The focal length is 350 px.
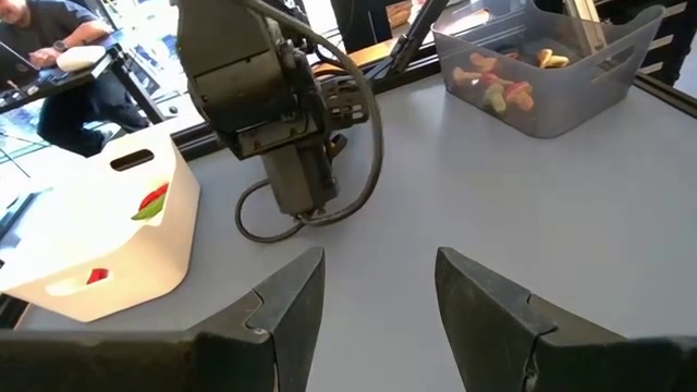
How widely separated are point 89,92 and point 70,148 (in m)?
0.380

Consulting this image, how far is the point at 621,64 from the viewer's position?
327mm

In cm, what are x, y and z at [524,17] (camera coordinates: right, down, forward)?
(22.6, -23.8, 45.8)

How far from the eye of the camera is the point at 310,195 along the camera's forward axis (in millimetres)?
295

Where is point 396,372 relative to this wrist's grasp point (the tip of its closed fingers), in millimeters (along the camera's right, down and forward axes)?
(21, 100, 132)

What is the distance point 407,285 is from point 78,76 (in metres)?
1.785

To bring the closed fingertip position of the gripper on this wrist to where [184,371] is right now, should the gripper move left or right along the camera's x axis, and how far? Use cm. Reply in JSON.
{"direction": "left", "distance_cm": 2.7}

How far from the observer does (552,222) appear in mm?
289

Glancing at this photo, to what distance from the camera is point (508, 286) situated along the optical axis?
77 millimetres

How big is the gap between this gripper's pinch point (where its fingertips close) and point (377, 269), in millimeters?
199

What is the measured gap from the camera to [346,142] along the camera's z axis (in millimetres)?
448

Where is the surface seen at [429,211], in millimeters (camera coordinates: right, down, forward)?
(73, 12, 333)

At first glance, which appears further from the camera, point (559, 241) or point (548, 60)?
point (548, 60)

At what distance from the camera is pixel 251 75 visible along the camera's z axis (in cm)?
21.7

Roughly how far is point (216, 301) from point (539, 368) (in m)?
0.321

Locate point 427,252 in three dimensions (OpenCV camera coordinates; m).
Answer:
(0.065, 0.045, 0.303)

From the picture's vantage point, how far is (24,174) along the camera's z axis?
282.7 centimetres

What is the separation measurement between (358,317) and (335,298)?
0.027 meters

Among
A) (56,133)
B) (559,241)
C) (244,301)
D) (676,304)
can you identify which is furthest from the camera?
(56,133)

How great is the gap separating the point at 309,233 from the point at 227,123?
0.154m

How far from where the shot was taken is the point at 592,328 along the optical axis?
61 mm

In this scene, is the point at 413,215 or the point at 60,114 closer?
the point at 413,215

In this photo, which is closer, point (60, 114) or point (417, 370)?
point (417, 370)

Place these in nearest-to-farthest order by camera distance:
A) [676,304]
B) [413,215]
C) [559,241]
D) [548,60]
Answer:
[676,304] < [559,241] < [413,215] < [548,60]

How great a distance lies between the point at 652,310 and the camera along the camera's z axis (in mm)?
225

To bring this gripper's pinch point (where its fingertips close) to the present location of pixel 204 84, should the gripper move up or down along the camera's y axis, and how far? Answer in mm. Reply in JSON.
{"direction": "up", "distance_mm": 88}

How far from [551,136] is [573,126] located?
0.084ft
